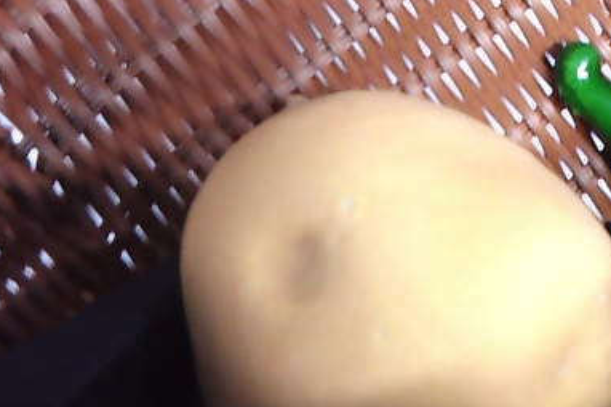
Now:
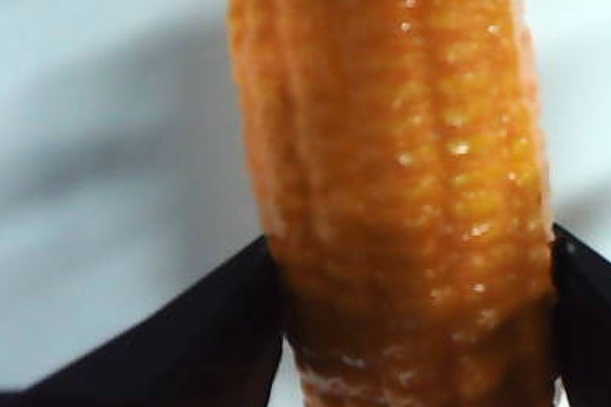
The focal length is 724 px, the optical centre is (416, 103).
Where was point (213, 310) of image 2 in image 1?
on the gripper
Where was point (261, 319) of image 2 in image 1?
on the gripper
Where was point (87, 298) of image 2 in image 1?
out of view
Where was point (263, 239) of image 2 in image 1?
on the gripper
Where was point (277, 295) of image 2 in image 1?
on the gripper
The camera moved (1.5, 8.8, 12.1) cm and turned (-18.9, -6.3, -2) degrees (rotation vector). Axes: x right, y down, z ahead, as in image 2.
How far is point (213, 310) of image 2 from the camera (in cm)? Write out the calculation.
In image 1: it moves with the camera, so can't triangulate
Depth ≈ 9.8 cm
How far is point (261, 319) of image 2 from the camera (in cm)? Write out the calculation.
In image 1: it moves with the camera, so can't triangulate
Depth ≈ 11.3 cm
